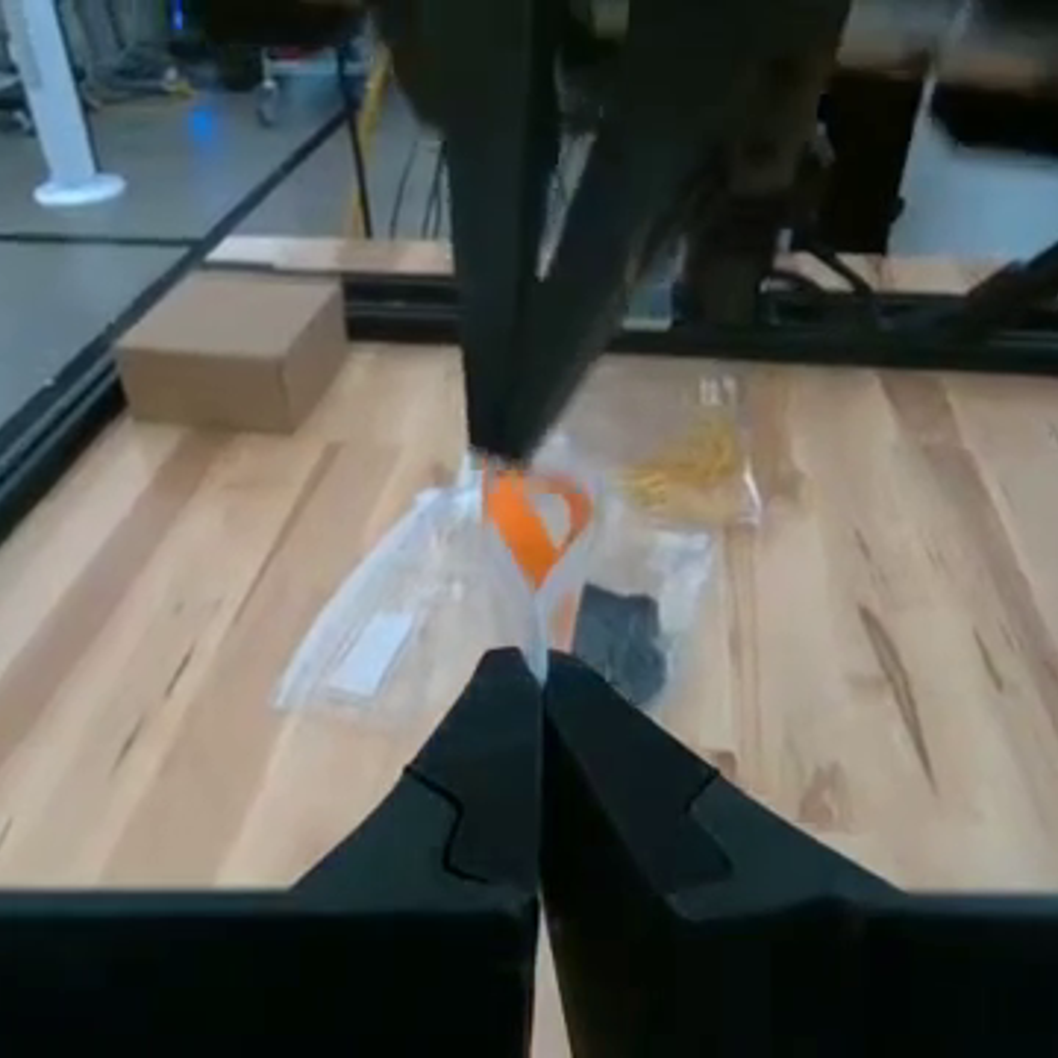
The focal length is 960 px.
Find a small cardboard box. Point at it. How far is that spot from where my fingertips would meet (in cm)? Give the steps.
Where the fingertips would meet: pixel (537, 705), depth ~ 11.0 cm
Small cardboard box: pixel (227, 357), depth ~ 53.5 cm
Forward = object depth - fingertip depth = 53.5 - 11.0 = 42.5 cm
Right of the fingertips ~ -13.4 cm
Down from the fingertips ~ -12.1 cm
Total distance = sqrt(forward**2 + right**2 + down**2) = sqrt(42.5**2 + (-13.4)**2 + (-12.1)**2) = 46.2 cm
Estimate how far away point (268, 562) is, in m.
0.464
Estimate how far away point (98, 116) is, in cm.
408.6
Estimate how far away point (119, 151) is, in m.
3.745
